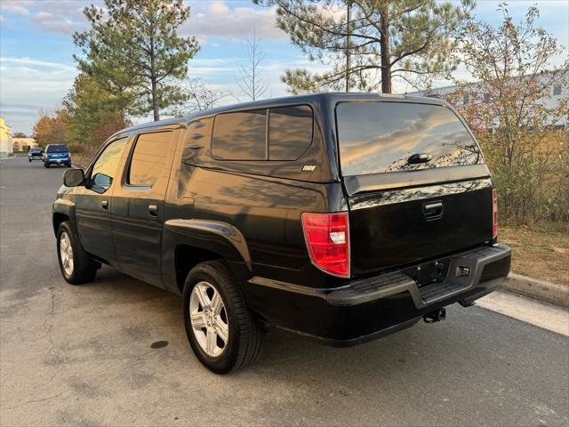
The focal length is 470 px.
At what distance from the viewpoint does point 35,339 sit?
3.97 meters

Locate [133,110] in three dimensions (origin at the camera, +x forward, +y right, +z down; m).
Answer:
(27.92, -9.02, -6.15)

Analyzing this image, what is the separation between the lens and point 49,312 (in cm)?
459

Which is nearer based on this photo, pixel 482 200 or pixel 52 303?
pixel 482 200

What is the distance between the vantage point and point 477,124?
8.12 meters

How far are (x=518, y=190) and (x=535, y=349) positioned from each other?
4.48 meters

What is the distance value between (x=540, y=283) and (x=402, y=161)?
2.75 m

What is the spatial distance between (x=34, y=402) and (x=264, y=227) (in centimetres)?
189

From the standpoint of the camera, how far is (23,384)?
3230 millimetres

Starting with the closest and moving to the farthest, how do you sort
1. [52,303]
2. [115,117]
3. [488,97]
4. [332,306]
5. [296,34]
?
[332,306]
[52,303]
[488,97]
[296,34]
[115,117]

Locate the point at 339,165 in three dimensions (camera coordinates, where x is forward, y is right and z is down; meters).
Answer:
(2.64, 0.31, -0.27)

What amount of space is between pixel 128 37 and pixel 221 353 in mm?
24294

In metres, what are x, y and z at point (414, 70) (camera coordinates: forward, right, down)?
(13.42, 3.75, -4.11)

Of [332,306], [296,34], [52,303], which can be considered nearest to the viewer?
[332,306]

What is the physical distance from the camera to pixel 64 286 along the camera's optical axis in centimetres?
547

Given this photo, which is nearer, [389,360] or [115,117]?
[389,360]

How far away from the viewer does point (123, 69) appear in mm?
25156

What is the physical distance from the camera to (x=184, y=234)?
3.39 m

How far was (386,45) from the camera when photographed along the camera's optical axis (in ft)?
42.1

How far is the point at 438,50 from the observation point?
42.3ft

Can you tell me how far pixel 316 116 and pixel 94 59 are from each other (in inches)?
1051

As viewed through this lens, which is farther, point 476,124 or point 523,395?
point 476,124

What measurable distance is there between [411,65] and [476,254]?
11.3 m
